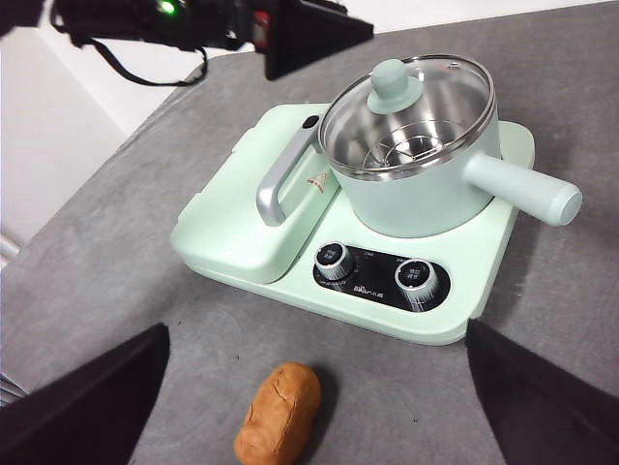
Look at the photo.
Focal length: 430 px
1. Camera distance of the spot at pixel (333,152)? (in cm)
39.6 centimeters
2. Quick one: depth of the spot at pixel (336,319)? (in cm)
45.1 centimeters
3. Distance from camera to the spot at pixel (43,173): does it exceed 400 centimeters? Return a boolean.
False
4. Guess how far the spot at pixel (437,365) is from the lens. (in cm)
38.0 centimeters
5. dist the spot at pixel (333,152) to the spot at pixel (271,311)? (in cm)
19.9 centimeters
